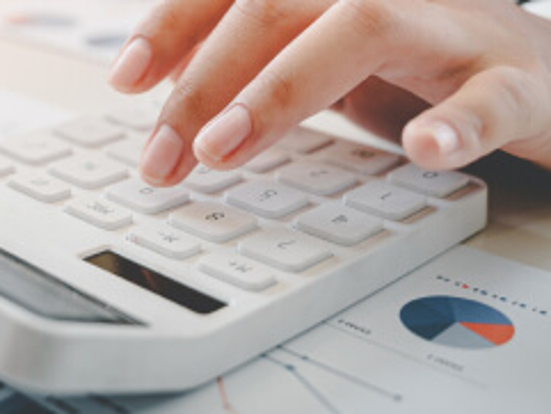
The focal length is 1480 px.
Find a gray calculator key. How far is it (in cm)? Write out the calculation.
Location: (284, 250)
Edges: (241, 243), (330, 255)
Size in the image = sqrt((330 - 241)^2 + (255 - 243)^2) = 90 px
Physical size: about 2.1 cm
Depth = focal length * physical size / size in the image = 1480 * 2.1 / 90 = 34.5 cm
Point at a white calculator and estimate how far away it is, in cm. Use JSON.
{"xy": [113, 248], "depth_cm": 35.0}
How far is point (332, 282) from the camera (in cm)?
34.2
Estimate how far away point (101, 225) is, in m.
0.36
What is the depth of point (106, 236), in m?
0.35
